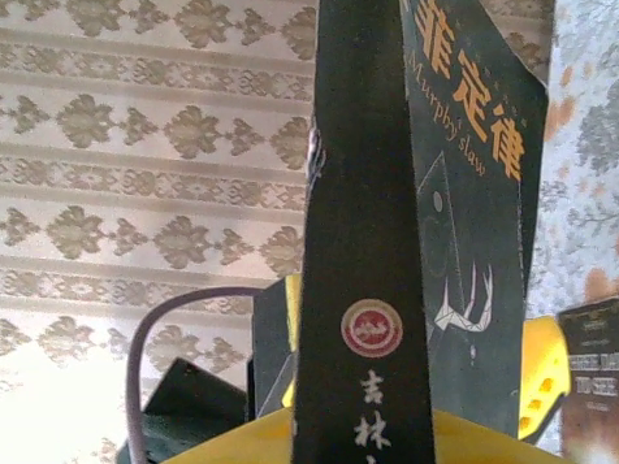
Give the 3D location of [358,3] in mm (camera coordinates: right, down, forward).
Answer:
(8, -39, 86)

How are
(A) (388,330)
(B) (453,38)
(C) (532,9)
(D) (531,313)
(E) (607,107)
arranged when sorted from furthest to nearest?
(C) (532,9)
(D) (531,313)
(E) (607,107)
(B) (453,38)
(A) (388,330)

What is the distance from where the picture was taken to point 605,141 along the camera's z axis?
17.35 inches

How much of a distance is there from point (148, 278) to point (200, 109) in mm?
225

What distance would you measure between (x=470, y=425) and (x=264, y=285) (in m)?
0.59

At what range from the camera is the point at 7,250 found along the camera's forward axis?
26.16 inches

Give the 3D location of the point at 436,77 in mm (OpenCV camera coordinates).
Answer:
(35, -43, 139)

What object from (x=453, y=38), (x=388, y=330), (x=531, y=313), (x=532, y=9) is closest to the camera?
(x=388, y=330)

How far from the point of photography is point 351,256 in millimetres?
66

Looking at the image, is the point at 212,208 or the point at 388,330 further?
the point at 212,208

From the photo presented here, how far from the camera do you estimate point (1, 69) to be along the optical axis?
66.0 centimetres

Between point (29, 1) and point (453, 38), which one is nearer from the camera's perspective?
point (453, 38)

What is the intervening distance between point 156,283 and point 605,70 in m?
0.56

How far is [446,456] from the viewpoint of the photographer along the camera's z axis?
0.228 ft

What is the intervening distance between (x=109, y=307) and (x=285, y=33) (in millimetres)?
415

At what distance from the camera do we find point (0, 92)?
26.00 inches

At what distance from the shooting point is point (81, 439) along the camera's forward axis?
66.9 centimetres

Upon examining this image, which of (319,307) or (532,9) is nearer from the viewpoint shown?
(319,307)

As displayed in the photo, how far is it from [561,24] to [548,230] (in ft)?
0.78

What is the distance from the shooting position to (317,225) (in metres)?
0.07

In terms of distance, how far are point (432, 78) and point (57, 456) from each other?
72.1 centimetres

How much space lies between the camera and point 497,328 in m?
0.16

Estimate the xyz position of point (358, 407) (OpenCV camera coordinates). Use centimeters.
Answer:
(0.6, 2.0, 5.8)
